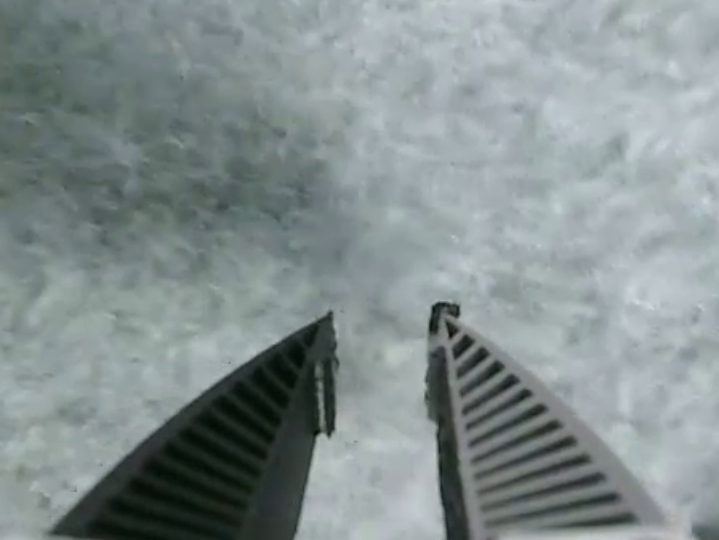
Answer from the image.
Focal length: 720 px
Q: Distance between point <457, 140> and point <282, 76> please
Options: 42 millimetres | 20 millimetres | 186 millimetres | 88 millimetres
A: 42 millimetres
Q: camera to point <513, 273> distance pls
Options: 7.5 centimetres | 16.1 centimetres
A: 16.1 centimetres
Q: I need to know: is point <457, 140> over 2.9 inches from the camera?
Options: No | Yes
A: Yes
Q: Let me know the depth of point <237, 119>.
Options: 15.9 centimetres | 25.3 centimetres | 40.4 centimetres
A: 15.9 centimetres
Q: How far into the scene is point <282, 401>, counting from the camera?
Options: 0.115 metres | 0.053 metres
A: 0.115 metres
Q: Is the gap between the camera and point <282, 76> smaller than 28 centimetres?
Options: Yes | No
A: Yes
